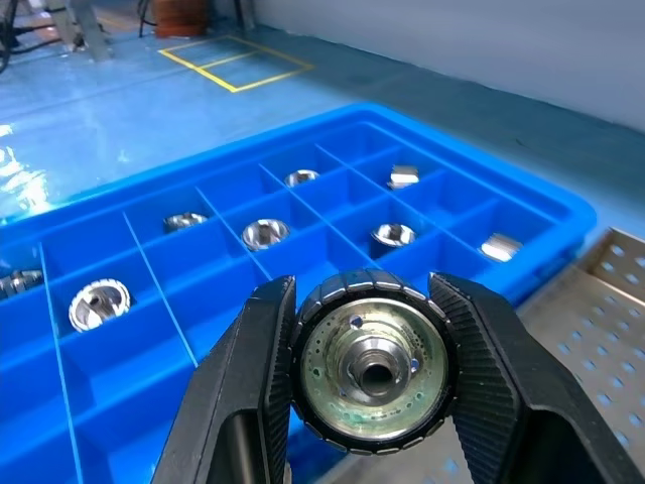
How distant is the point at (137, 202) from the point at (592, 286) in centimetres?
32.2 centimeters
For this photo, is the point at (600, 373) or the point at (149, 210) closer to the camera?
the point at (600, 373)
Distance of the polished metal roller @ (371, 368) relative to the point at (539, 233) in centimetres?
22.8 centimeters
